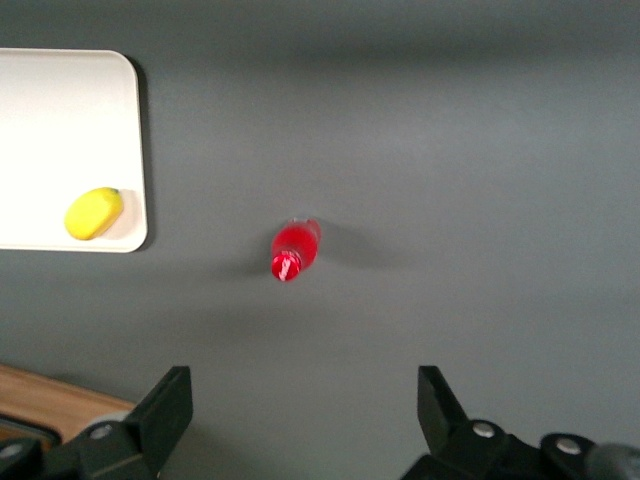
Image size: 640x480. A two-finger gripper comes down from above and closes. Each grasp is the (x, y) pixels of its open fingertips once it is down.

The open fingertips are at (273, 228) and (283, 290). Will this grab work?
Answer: Yes

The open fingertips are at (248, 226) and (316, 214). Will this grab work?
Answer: No

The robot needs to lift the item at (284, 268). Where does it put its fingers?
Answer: [[279, 224], [302, 290]]

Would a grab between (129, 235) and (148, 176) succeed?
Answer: No

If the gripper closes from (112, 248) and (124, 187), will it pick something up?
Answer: No

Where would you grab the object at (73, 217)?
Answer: [[76, 192], [121, 233]]

